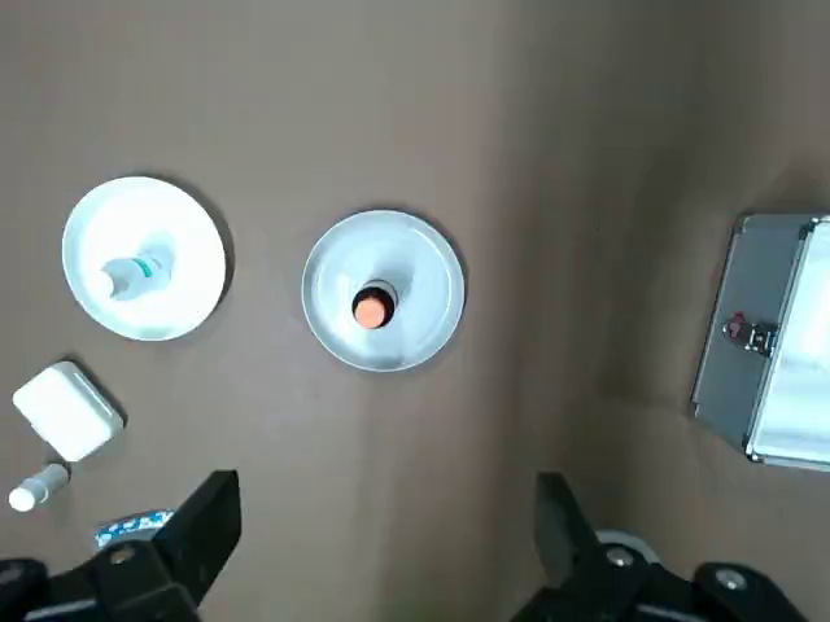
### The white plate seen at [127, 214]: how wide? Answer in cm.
roughly 18.3 centimetres

